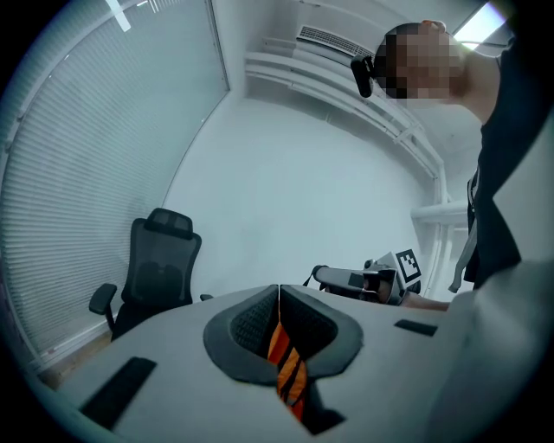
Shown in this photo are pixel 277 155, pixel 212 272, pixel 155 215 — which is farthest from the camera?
pixel 277 155

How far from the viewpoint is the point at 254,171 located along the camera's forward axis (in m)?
1.15

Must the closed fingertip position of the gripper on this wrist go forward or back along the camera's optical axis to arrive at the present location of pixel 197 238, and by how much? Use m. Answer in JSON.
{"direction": "forward", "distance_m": 0.842}

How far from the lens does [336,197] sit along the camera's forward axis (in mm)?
1253

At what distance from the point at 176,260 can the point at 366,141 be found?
8.015ft

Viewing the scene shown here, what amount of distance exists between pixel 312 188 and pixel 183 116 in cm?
126.3

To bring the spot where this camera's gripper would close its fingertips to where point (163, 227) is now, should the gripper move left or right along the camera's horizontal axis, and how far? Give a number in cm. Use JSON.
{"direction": "left", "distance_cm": 82.2}

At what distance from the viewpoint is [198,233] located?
1.01 meters

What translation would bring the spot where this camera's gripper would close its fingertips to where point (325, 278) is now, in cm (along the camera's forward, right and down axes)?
(8.9, 7.0, 4.2)

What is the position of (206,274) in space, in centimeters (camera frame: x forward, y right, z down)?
(101.4, -62.1, 47.2)

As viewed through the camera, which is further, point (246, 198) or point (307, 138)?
point (307, 138)

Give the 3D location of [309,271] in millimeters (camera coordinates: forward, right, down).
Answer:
(1159, 298, 473)

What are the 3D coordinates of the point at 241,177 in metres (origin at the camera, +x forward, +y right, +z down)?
(1.118, -0.319, -0.387)

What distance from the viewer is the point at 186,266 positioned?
2.692ft

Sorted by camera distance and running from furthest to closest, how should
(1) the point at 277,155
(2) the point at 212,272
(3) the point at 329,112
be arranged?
(3) the point at 329,112 → (1) the point at 277,155 → (2) the point at 212,272

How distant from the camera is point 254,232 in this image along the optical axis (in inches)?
43.50

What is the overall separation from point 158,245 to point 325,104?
2.42 metres

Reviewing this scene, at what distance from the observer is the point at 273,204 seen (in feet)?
3.77

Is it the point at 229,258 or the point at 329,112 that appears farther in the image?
the point at 329,112

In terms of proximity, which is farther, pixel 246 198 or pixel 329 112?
pixel 329 112

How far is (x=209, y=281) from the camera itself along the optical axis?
1.02 meters

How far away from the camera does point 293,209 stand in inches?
46.27

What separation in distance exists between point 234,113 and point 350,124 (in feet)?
4.89

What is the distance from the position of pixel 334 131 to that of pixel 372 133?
0.70 m

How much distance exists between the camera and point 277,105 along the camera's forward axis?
1.28 meters

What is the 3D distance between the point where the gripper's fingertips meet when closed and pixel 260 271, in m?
1.07

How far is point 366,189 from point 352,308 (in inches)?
65.27
